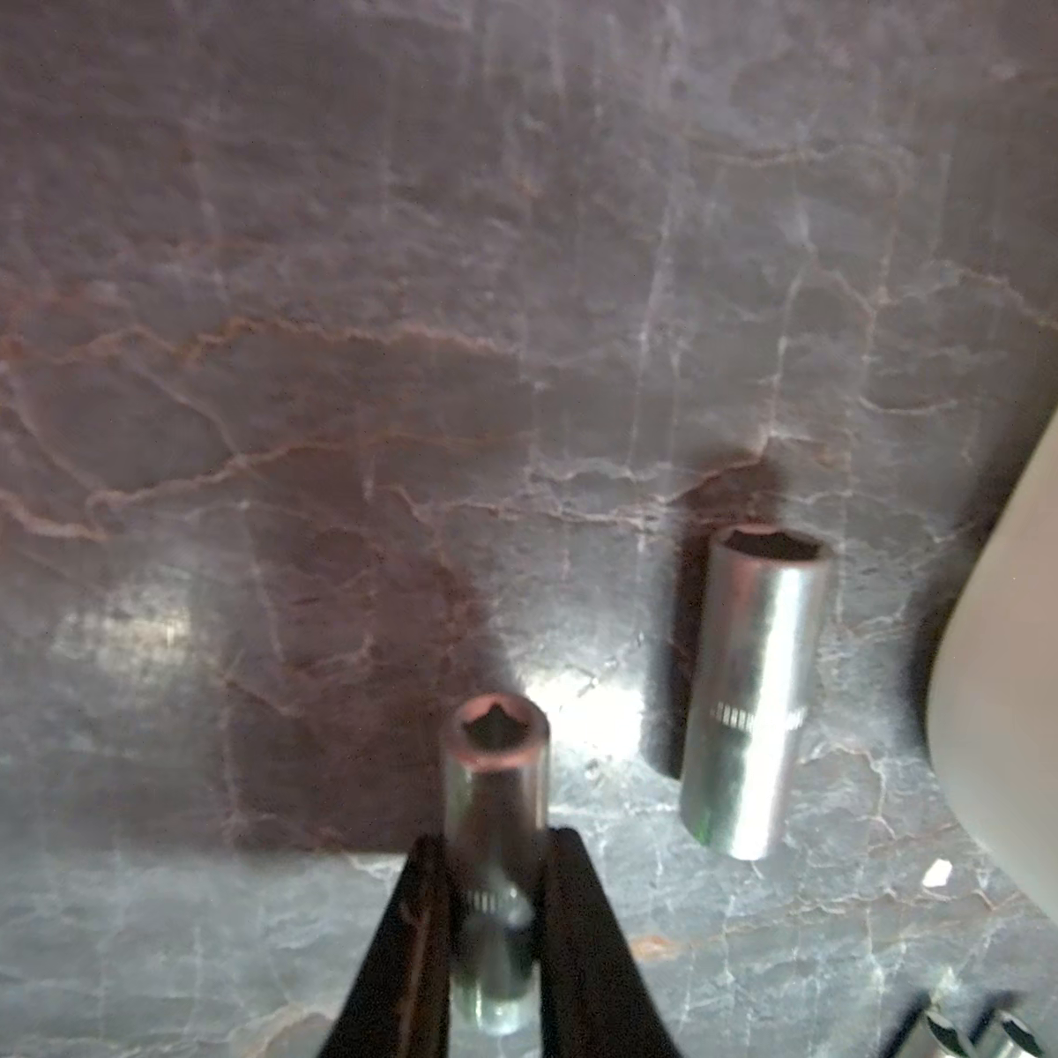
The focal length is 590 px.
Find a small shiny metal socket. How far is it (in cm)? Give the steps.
Pixel: (770, 567)
Edge pixels: (732, 856), (775, 526)
Size in the image = sqrt((775 - 732)^2 + (856 - 526)^2) = 333 px
Actual size: about 4.9 cm
Distance = focal length * actual size / size in the image = 590 * 4.9 / 333 = 8.7 cm
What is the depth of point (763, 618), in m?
0.08
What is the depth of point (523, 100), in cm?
7.2
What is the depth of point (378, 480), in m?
0.08
